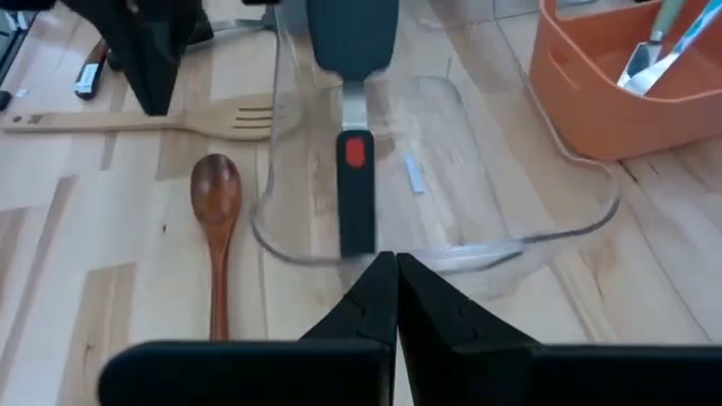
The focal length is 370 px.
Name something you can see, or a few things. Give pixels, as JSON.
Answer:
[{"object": "black turner", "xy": [352, 124]}]

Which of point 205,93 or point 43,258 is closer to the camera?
point 43,258

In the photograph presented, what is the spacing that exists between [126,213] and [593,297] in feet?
1.174

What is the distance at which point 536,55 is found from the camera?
0.317 meters

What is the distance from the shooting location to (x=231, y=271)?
269 mm

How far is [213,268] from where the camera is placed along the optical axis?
0.266 meters

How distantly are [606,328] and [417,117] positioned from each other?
0.221m

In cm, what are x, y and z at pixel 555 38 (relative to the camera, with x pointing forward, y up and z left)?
(27.9, 12.6, -14.8)

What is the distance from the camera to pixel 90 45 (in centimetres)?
43.4

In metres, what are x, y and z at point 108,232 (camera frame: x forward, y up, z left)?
(0.292, -0.023, 0.202)

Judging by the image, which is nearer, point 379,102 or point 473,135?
point 473,135

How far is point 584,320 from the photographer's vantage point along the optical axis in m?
0.238

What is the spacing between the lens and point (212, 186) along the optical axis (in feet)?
0.920

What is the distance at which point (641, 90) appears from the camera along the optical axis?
1.010 feet

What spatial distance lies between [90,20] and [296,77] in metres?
0.195

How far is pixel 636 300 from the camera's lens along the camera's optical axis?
0.798ft

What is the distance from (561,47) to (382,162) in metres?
0.162

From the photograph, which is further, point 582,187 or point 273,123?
point 273,123
